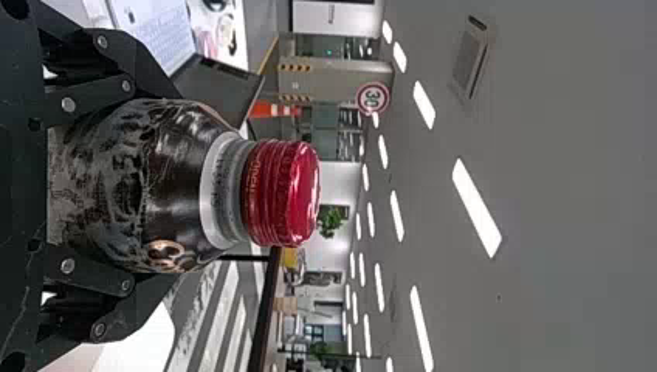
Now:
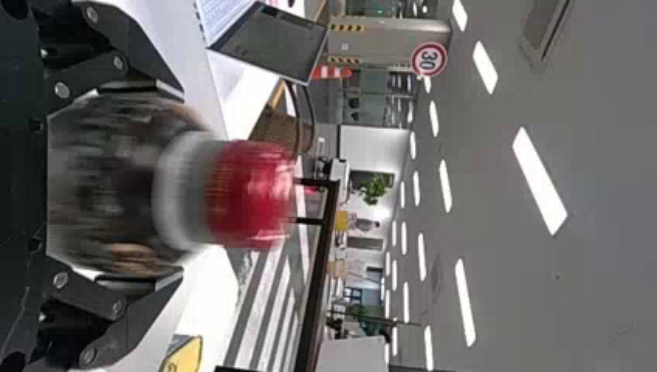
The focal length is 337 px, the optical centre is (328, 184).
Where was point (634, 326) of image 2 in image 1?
[563, 337]
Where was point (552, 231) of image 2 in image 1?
[490, 254]
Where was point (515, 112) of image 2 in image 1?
[451, 144]
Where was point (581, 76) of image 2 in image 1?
[502, 114]
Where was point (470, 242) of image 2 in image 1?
[422, 270]
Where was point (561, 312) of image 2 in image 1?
[505, 330]
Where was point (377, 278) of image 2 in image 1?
[338, 312]
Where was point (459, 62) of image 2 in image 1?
[402, 100]
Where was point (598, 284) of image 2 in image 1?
[533, 300]
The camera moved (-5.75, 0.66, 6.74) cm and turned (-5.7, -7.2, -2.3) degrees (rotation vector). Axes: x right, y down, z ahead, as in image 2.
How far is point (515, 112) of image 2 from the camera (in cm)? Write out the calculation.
Same point in image 1: (451, 144)
Lens distortion: small
Corrected for the turn = (451, 144) rotated by (5.7, 7.2, 2.3) degrees = (507, 112)
Shift in x = 507 - 515 = -8 px, too small to triangulate
Depth ~ 383.2 cm
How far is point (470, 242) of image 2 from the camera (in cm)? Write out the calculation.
Same point in image 1: (422, 270)
Lens distortion: small
Corrected for the turn = (422, 270) rotated by (5.7, 7.2, 2.3) degrees = (464, 243)
Shift in x = 464 - 470 = -6 px, too small to triangulate
Depth ~ 495.9 cm
